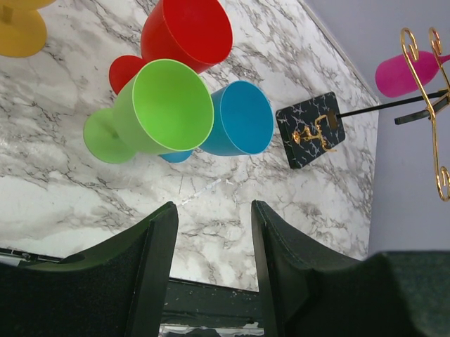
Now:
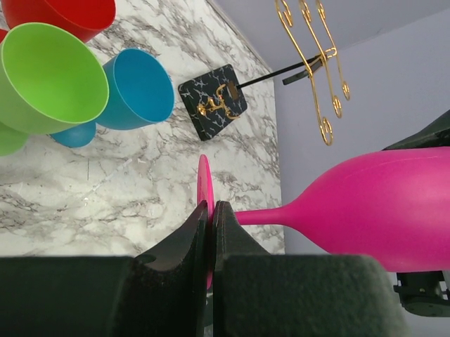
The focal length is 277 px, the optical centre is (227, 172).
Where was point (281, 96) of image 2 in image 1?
[385, 127]
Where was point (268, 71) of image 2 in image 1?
[374, 100]
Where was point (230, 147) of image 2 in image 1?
[320, 178]
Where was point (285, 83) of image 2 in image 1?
[397, 122]
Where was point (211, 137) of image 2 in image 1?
[301, 166]
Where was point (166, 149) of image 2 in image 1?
[254, 173]
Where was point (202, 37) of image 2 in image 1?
[308, 63]
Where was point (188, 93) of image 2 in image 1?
[285, 119]
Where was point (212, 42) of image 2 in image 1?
[317, 68]
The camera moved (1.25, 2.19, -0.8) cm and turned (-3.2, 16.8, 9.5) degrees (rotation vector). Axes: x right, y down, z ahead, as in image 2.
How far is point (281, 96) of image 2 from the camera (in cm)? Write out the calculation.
In image 1: (385, 127)
Lens distortion: small
Corrected for the turn = (385, 127) rotated by (3.2, -16.8, -9.5) degrees = (282, 100)
Disparity in y = 100 - 96 = 4 px, too small to triangulate
Depth by eye ≈ 111.9 cm
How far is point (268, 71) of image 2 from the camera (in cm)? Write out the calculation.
In image 1: (374, 100)
Lens distortion: small
Corrected for the turn = (374, 100) rotated by (3.2, -16.8, -9.5) degrees = (270, 76)
Disparity in y = 76 - 71 = 5 px, too small to triangulate
Depth by eye ≈ 109.4 cm
